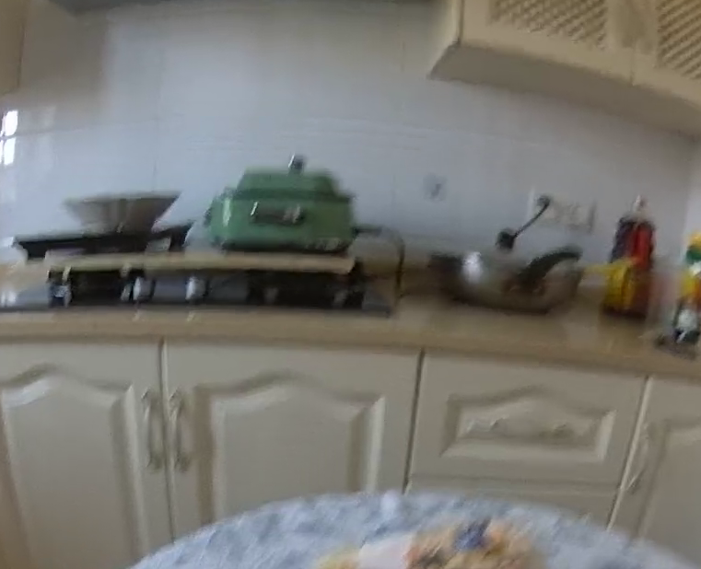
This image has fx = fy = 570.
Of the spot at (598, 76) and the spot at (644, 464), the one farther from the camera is the spot at (598, 76).
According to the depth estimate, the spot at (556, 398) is 0.981 metres from the camera.
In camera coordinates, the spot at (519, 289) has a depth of 1.119 metres.
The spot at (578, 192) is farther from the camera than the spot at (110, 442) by 0.530 metres.
